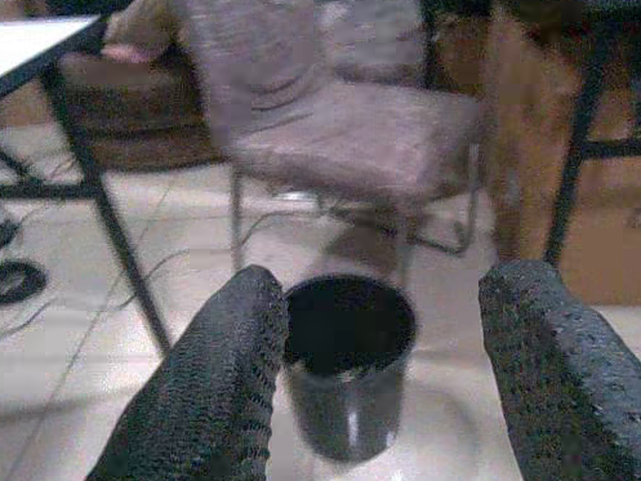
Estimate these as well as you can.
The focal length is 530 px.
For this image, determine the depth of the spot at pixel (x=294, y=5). 1.139 metres.
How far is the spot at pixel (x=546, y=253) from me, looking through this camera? 0.879 metres.
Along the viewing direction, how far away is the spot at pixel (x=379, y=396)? 0.808 metres.
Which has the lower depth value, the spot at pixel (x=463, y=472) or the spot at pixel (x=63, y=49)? The spot at pixel (x=63, y=49).
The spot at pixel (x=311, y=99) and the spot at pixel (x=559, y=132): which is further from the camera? The spot at pixel (x=311, y=99).
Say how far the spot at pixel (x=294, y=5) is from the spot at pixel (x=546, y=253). 0.731 metres.
